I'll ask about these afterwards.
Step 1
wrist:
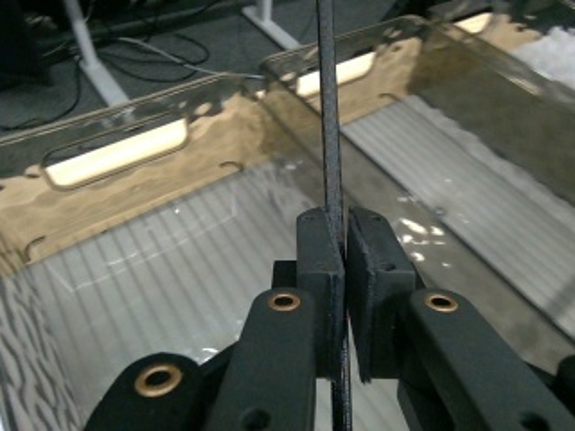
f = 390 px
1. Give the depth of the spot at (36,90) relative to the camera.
136.4 centimetres
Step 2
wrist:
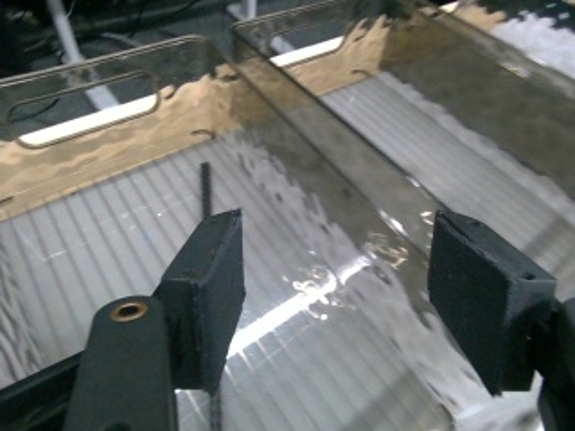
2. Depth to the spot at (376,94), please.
35.3 centimetres
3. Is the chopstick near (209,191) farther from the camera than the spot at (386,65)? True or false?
False
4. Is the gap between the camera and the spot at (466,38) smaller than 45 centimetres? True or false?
True
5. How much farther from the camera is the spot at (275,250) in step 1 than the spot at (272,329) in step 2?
4.1 centimetres
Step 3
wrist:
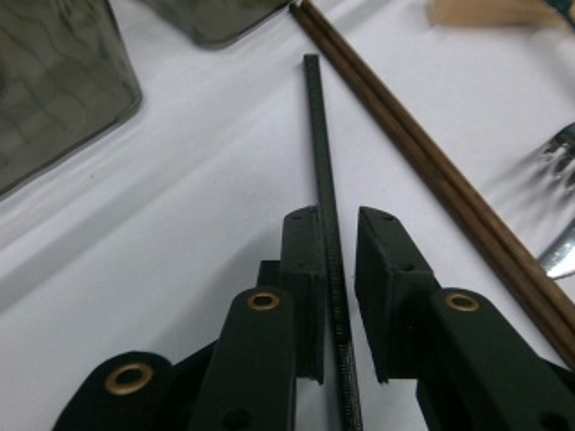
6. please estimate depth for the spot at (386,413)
10.4 centimetres
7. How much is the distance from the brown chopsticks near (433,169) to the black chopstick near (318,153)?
4.1 centimetres
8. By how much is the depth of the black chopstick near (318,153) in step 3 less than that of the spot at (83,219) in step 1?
11.1 centimetres
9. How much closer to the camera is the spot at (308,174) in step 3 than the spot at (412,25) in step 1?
18.1 centimetres
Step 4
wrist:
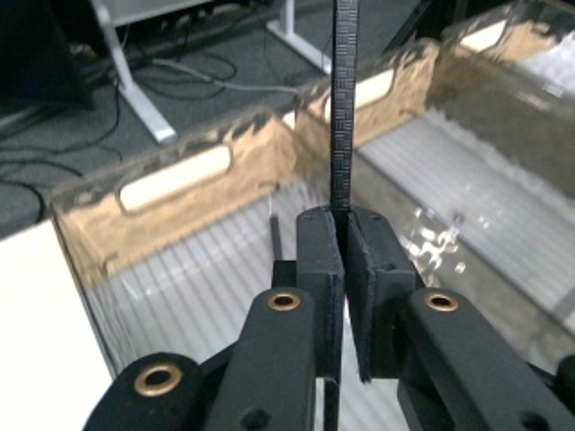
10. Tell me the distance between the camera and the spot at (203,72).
157.2 centimetres
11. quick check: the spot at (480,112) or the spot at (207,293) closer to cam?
The spot at (207,293)
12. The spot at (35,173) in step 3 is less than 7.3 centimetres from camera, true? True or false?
False
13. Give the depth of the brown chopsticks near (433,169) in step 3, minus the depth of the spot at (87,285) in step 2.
-8.5 centimetres
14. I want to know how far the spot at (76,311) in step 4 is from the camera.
27.3 centimetres
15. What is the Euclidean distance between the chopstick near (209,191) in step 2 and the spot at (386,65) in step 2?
22.3 centimetres
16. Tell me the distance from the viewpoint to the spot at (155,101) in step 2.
25.8 centimetres
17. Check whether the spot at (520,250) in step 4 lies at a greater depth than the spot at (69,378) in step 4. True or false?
True
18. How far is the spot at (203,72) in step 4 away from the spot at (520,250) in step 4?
150.2 centimetres
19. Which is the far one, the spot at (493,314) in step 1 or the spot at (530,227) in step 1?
The spot at (530,227) in step 1
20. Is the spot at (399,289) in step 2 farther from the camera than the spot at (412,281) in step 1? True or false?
True
